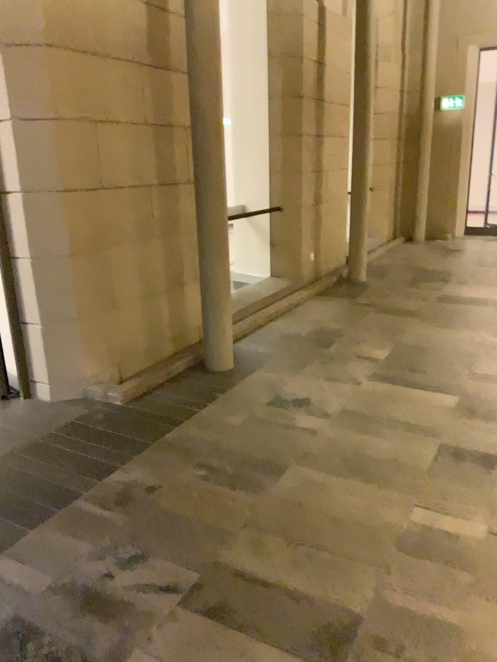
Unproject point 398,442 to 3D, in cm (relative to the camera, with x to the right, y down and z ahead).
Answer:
(81, 64, 296)

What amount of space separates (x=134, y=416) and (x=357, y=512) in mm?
1519

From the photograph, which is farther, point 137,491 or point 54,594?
point 137,491

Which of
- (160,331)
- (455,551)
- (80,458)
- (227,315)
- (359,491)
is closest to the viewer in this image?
(455,551)

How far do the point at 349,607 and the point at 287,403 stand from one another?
165cm

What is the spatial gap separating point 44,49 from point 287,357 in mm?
2569

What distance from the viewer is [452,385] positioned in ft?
12.0

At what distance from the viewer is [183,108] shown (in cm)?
416

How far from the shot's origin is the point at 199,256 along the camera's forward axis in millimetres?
3990

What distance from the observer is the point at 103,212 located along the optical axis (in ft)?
11.7

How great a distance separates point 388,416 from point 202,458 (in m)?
1.15

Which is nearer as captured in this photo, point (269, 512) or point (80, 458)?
point (269, 512)

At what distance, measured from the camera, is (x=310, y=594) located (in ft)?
6.33

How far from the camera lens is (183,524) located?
2.32m

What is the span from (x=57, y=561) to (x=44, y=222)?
6.39 feet

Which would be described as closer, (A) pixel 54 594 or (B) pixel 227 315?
(A) pixel 54 594

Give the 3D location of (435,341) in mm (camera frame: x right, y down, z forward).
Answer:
(1534, 144, 4504)

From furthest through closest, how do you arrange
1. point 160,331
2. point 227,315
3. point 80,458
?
point 160,331 → point 227,315 → point 80,458

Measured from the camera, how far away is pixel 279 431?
3090 mm

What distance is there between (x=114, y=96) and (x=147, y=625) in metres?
3.03

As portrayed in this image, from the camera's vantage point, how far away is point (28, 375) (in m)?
3.58

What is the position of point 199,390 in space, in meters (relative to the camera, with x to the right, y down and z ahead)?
(-0.32, 0.45, 3.68)

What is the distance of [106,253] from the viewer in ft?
11.9
